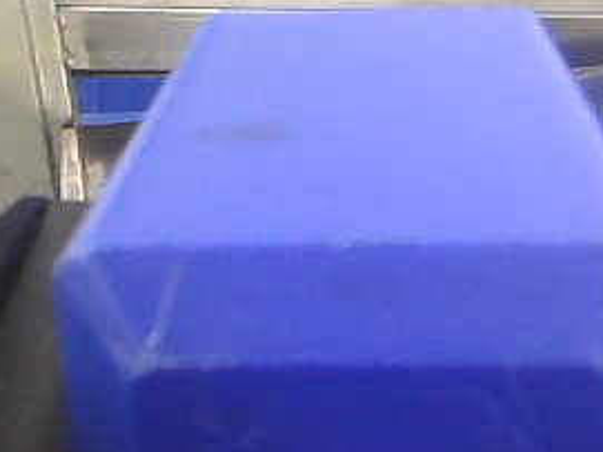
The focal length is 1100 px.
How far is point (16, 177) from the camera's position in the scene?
61.1 cm

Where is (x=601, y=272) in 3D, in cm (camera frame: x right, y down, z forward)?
(2.0, 0.3, 7.2)

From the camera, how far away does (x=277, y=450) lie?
0.244 ft

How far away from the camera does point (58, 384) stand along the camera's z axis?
0.302 feet

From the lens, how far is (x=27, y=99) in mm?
580

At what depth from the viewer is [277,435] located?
7.4 cm

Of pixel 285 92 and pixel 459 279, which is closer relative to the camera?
pixel 459 279

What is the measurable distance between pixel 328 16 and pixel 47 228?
0.04 meters

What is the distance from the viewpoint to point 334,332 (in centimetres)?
7.2

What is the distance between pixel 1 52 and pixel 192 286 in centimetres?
51.6

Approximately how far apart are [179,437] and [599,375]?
0.03m

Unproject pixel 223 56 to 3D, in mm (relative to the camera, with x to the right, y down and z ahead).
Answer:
(-8, -18, 113)

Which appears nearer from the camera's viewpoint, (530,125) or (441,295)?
(441,295)

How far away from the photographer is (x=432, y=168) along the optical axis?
8.8cm

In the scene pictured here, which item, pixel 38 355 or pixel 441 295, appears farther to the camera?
pixel 38 355

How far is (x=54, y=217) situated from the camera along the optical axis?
11.2 cm

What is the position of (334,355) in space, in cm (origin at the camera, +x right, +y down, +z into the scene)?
(0.2, 0.8, 7.1)

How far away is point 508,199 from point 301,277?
0.057 ft

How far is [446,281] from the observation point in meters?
0.07

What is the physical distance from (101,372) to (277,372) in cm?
1.2

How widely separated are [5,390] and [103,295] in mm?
25
